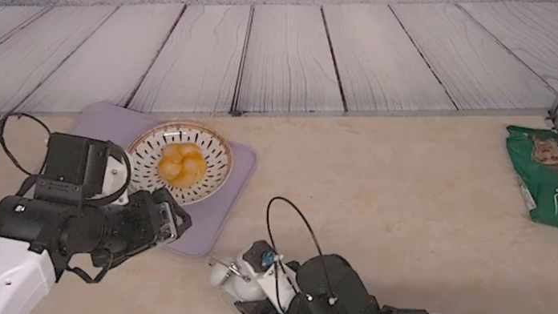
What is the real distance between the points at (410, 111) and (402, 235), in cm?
31.6
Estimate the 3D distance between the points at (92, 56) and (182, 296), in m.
0.496
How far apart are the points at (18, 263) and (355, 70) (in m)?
0.827
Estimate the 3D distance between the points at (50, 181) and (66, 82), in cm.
63.4
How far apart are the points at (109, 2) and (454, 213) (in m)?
0.724
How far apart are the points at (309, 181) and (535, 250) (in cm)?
40.2
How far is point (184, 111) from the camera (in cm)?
127.1
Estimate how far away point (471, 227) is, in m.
1.065
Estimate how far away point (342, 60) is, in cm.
116.8
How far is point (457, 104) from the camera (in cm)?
126.0
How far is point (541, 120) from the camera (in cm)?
124.0
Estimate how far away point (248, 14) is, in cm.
109.4
